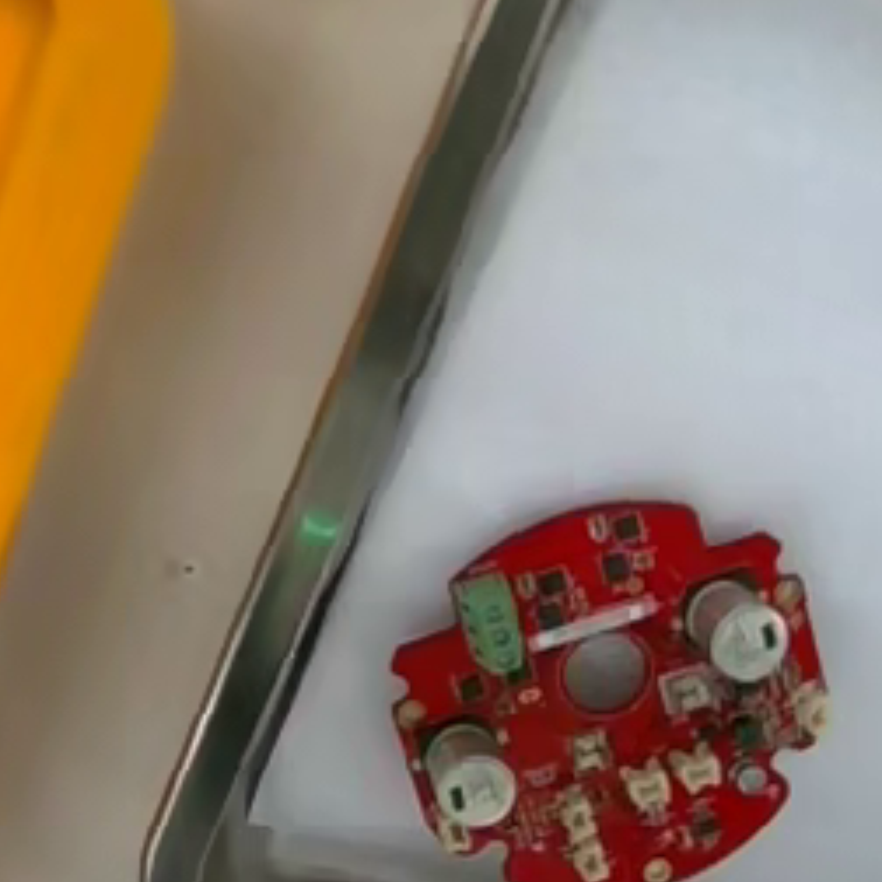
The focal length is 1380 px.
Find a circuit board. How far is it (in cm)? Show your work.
Position in the image: (607, 701)
Edge pixels: (406, 754), (816, 651)
Size in pixels = √((816 - 406)² + (754 - 651)²) = 423 px
Real size ≈ 9.2 cm
Depth = focal length · real size / size in pixels = 1380 · 9.2 / 423 = 30.0 cm
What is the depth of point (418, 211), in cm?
23.7
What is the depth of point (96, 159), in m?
0.190
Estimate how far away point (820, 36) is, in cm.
25.8
